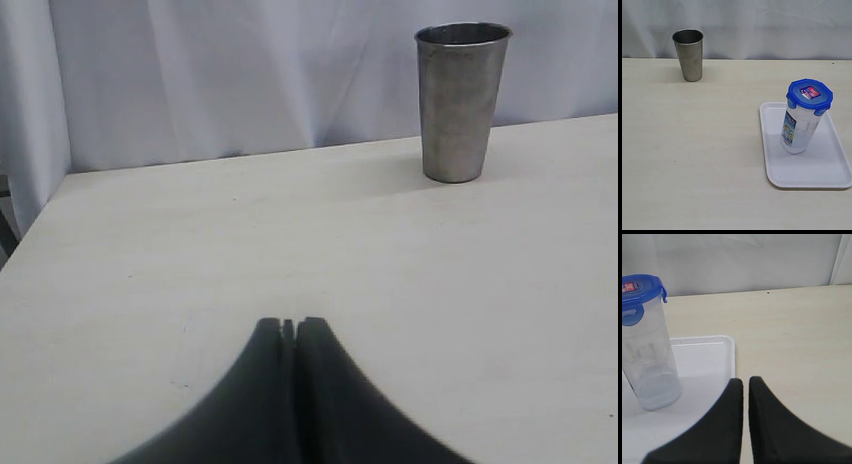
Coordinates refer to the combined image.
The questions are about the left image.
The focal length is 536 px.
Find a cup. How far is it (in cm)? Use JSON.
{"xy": [458, 101], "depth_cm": 51.4}
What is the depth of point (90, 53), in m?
0.599
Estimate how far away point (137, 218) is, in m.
0.571
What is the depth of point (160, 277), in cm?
47.7
